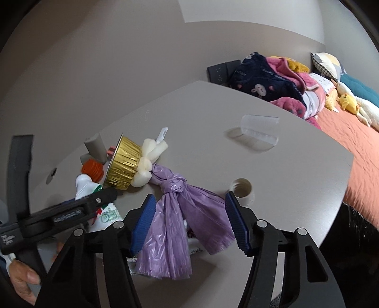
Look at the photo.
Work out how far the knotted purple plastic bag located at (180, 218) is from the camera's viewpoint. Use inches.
5.2
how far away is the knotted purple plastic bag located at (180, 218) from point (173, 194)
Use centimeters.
3.2
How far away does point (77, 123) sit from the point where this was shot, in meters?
0.313
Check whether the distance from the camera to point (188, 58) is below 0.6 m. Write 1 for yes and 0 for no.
1
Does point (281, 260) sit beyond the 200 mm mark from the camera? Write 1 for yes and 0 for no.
0
